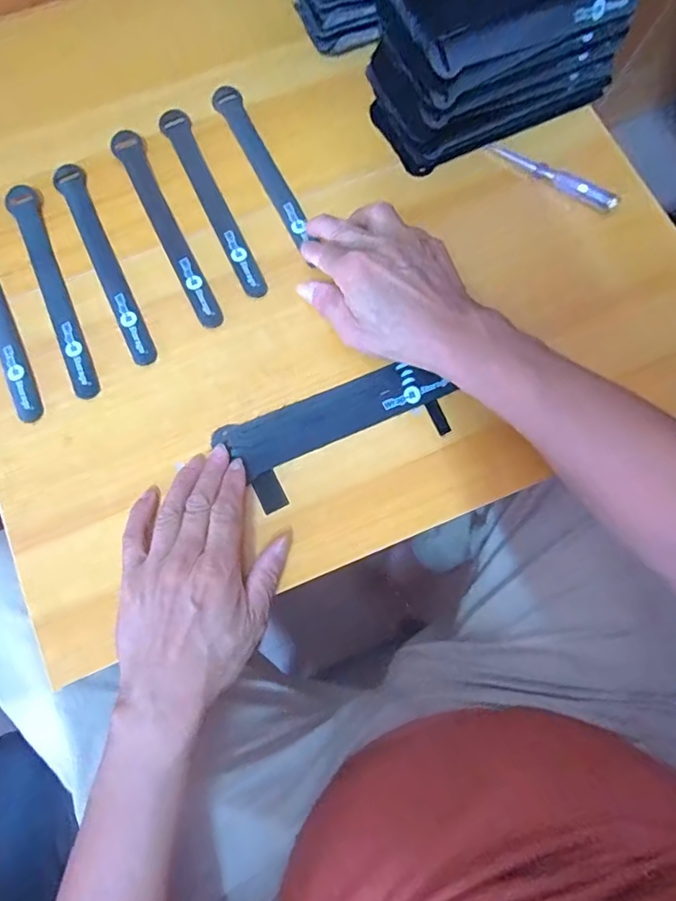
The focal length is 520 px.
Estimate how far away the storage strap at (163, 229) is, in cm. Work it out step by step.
Edges: (119, 131), (218, 326)
True size ~ 18.2 cm
Size in the image = sqrt((218 - 119)**2 + (326 - 131)**2) = 219 px
Distance from the camera = focal length * true size / size in the image = 520 * 18.2 / 219 = 43.2 cm
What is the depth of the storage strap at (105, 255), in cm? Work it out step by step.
Edges: (63, 166), (152, 363)
True size ~ 17.9 cm
Size in the image = sqrt((152 - 63)**2 + (363 - 166)**2) = 216 px
Distance from the camera = focal length * true size / size in the image = 520 * 17.9 / 216 = 43.1 cm
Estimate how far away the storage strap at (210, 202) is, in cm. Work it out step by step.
Edges: (168, 111), (261, 297)
True size ~ 17.7 cm
Size in the image = sqrt((261 - 168)**2 + (297 - 111)**2) = 208 px
Distance from the camera = focal length * true size / size in the image = 520 * 17.7 / 208 = 44.2 cm
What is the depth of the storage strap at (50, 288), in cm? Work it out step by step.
Edges: (16, 186), (94, 396)
True size ~ 18.3 cm
Size in the image = sqrt((94 - 16)**2 + (396 - 186)**2) = 224 px
Distance from the camera = focal length * true size / size in the image = 520 * 18.3 / 224 = 42.5 cm
